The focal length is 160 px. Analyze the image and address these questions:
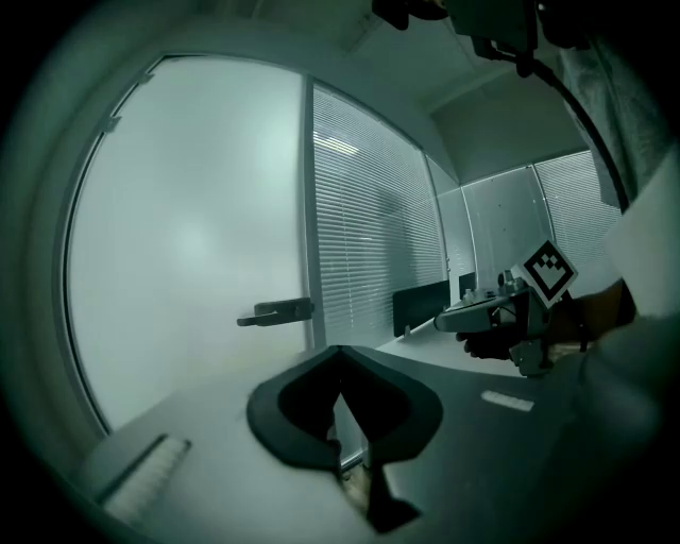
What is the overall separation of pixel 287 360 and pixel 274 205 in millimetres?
533

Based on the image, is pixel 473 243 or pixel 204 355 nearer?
pixel 204 355

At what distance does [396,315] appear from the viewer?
2.454ft

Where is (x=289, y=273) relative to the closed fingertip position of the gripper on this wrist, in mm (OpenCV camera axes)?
(-180, -40, 415)

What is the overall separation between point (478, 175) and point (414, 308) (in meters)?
2.321

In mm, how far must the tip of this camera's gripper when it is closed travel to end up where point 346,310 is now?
550

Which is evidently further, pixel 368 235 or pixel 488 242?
pixel 488 242

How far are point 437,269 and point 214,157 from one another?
4.739 ft

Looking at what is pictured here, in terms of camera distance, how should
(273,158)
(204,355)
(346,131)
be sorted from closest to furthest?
1. (204,355)
2. (273,158)
3. (346,131)

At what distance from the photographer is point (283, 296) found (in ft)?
1.663

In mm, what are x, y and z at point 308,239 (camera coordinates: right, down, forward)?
(-112, -107, 552)

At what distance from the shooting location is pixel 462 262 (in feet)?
4.836

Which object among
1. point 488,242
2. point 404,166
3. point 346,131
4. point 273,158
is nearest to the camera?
point 273,158

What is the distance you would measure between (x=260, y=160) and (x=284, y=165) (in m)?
0.089

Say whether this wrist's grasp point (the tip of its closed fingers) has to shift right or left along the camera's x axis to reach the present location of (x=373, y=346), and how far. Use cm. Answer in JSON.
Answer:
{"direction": "right", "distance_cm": 14.8}

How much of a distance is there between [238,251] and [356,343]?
0.575 m

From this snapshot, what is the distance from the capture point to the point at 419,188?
3.649 ft

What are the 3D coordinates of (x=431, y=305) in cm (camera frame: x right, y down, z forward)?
(60.1, 23.6, 95.8)

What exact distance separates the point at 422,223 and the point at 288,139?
98.8 cm

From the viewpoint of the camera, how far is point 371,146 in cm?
83.9

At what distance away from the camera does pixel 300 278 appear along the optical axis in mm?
544

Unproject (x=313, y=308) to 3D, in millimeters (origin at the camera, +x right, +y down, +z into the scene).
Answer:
(-86, 126, 506)

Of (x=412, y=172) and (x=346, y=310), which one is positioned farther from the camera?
(x=412, y=172)

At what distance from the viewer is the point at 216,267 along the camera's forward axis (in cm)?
39.7

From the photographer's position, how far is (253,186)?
0.468m

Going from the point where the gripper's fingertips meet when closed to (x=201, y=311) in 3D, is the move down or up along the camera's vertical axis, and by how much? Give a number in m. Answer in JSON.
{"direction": "down", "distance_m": 0.066}

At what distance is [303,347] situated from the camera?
522 mm
